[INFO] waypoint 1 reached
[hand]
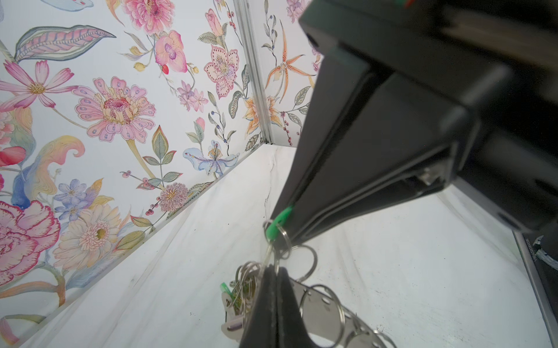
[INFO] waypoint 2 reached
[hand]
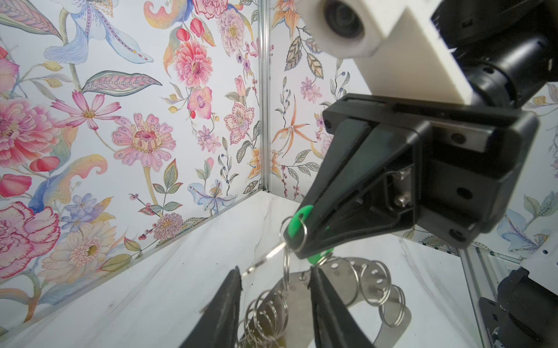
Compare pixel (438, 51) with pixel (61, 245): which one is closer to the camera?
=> Pixel (438, 51)
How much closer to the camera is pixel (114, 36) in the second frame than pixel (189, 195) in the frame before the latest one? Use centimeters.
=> 20.7 centimetres
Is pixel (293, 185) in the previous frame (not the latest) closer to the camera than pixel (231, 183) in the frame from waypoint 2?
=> Yes
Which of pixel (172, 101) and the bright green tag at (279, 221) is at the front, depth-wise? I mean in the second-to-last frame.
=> The bright green tag at (279, 221)
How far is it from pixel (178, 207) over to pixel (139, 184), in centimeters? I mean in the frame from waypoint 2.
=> About 14.3 centimetres
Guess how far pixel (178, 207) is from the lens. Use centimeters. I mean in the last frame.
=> About 63.3 centimetres
